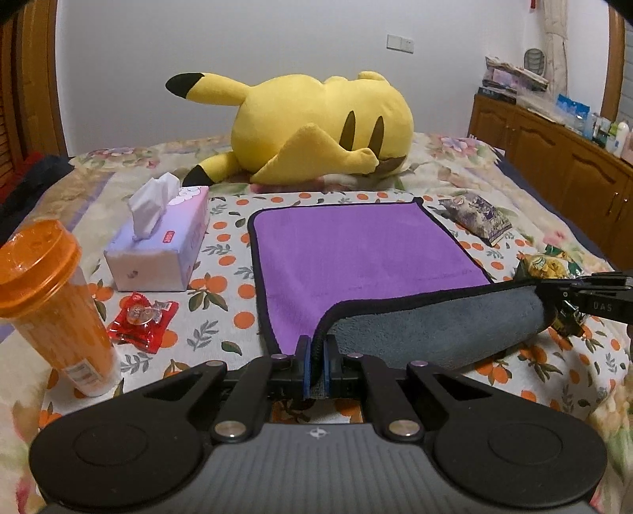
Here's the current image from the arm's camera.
What's the straight distance from the spot at pixel (432, 44) over to the spot at pixel (112, 342) (m)? Return JSON.
Answer: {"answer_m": 1.988}
What's the distance to the spot at pixel (112, 342) from the camera position (m)? Return JSON.
Answer: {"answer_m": 0.232}
Estimate depth: the spot at pixel (139, 134). In m, please. Return JSON.
Answer: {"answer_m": 1.303}
What's the depth of the spot at pixel (526, 196) in this frame (m)? Return JSON.
Answer: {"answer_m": 0.699}
Can you tell how much farther the camera is from the spot at pixel (392, 46) than from the spot at pixel (219, 191) (m)? Return JSON.
Answer: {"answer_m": 0.739}
From the camera, how far is the spot at pixel (432, 44) (m)? Return JSON.
Answer: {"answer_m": 1.272}
distance from camera to the spot at pixel (390, 346) (m)? Return JSON.
Answer: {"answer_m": 0.177}
